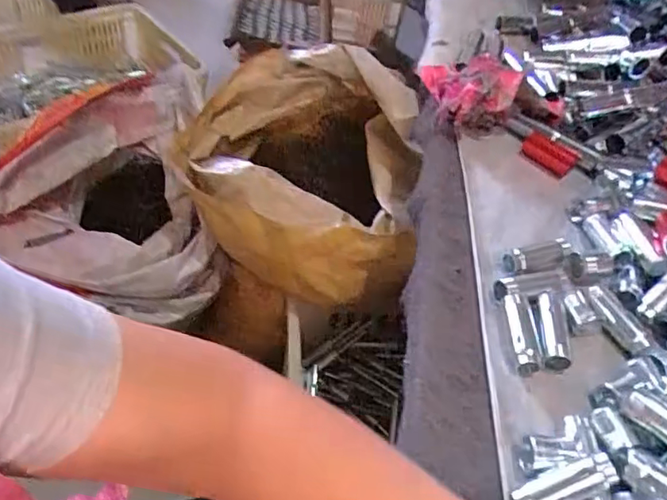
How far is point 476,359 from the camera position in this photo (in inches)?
18.81

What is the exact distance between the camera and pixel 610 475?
0.383 meters

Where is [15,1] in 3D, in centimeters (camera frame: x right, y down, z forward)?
(-100.5, -78.6, 177.6)

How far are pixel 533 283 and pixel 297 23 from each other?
3.733 ft

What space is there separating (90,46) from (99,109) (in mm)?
771

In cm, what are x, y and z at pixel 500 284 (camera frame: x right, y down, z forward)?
(15.4, 3.2, 52.0)

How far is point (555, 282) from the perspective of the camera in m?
0.528

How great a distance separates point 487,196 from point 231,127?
54.7 cm

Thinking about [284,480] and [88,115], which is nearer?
[284,480]

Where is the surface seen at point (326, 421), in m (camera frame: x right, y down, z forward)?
(-0.004, 0.099, 0.325)

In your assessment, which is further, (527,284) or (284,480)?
(527,284)

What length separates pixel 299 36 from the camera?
4.811 feet

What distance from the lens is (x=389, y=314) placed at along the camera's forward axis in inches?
34.65

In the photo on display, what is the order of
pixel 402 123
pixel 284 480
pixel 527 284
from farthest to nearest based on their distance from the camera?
1. pixel 402 123
2. pixel 527 284
3. pixel 284 480

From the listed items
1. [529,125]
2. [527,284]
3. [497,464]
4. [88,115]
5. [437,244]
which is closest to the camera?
[497,464]

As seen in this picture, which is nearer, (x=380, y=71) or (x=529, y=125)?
(x=529, y=125)

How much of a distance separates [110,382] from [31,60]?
1.451 m

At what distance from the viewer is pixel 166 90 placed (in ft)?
3.369

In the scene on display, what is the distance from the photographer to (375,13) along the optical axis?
1701mm

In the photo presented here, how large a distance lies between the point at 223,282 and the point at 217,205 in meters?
0.175

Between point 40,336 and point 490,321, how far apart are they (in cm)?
37.7

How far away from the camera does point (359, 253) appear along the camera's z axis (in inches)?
29.47

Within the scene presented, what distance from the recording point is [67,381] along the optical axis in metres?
0.251
